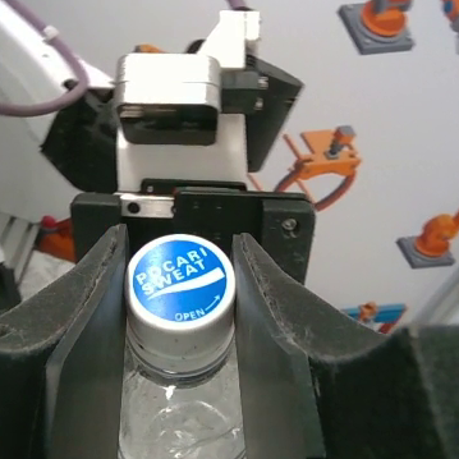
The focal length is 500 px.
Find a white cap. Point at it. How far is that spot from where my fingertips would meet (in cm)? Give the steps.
Where the fingertips would meet: pixel (183, 243), depth ≈ 14.9 cm
White cap: pixel (179, 276), depth ≈ 13.0 cm
Forward = object depth - fingertip depth = 13.0 - 14.9 = -1.9 cm
Right of the fingertips ≈ -0.1 cm
Down from the fingertips ≈ 0.6 cm
Straight-line distance = sqrt(forward^2 + right^2 + down^2) = sqrt((-1.9)^2 + (-0.1)^2 + 0.6^2) = 2.0 cm
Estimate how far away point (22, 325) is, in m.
0.08
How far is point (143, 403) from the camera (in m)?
0.15
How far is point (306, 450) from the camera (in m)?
0.06
